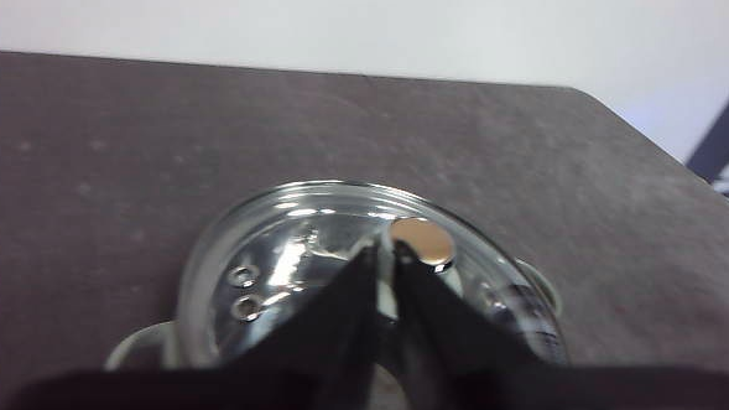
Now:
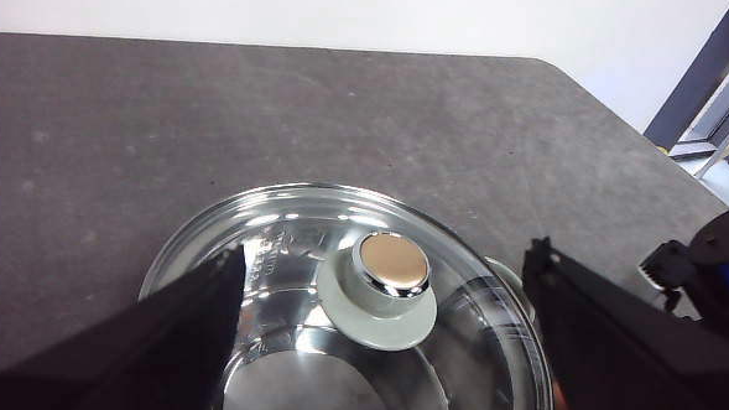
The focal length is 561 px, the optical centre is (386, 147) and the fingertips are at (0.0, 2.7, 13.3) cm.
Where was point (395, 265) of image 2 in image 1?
[422, 244]
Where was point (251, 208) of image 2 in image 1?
[287, 202]
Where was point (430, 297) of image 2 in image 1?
[455, 280]
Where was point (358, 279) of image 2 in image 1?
[386, 258]
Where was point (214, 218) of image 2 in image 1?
[253, 209]
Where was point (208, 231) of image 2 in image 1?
[247, 220]
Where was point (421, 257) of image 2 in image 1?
[446, 239]
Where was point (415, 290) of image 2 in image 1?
[440, 267]
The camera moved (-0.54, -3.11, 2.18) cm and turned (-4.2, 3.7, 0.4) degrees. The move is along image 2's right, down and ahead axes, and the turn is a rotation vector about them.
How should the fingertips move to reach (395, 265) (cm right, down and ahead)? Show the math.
Same point in image 1: (422, 244)
Lens distortion: small
Corrected for the turn = (422, 244) rotated by (4.2, -3.7, -0.4) degrees = (386, 202)
Parallax in y = 202 - 265 = -63 px
Pixels from centre = 202 - 147 = 55 px
Depth = (focal length × move down - pixels from centre × move ahead) / parallax = (561 × (-3.11) - 55 × 2.18) / (-63) = (-1744.71 - 119.9) / (-63) = -1864.61 / (-63) = 29.6 cm
Right of the camera = (x - centre x) × depth / focal length = (395 - 386) × 29.6 / 561 = 0.5 cm
Down from the camera = (y - centre y) × depth / focal length = (265 - 147) × 29.6 / 561 = 6.2 cm
Offset = (right, down, depth) - fingertips = (0.5, 6.2, 29.6) - (0.0, 2.7, 13.3) = (0.5, 3.5, 16.3) cm
Is that point where the fingertips would close? no
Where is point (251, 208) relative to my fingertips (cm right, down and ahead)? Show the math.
Same point in image 1: (287, 202)
Lens distortion: small
Corrected for the turn = (287, 202) rotated by (4.2, -3.7, -0.4) degrees = (250, 162)
Parallax in y = 162 - 208 = -46 px
Pixels from centre = 162 - 147 = 15 px
Depth = (focal length × move down - pixels from centre × move ahead) / parallax = (561 × (-3.11) - 15 × 2.18) / (-46) = (-1744.71 - 32.7) / (-46) = -1777.41 / (-46) = 38.6 cm
Right of the camera = (x - centre x) × depth / focal length = (251 - 386) × 38.6 / 561 = -9.3 cm
Down from the camera = (y - centre y) × depth / focal length = (208 - 147) × 38.6 / 561 = 4.2 cm
Offset = (right, down, depth) - fingertips = (-9.3, 4.2, 38.6) - (0.0, 2.7, 13.3) = (-9.3, 1.5, 25.3) cm
Is that point where the fingertips would close? no
